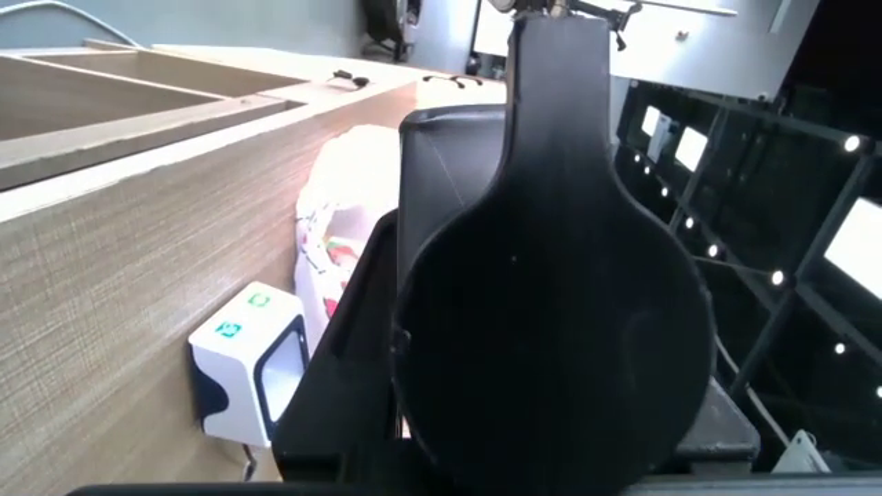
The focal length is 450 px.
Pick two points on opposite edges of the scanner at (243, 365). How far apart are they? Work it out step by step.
Physical size ≈ 13.7 cm
Opposite edges: (225, 439), (263, 284)
Size in pixels = √((263 - 225)² + (439 - 284)²) = 160 px
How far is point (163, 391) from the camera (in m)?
0.343
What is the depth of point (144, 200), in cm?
28.0
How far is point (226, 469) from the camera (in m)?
0.477
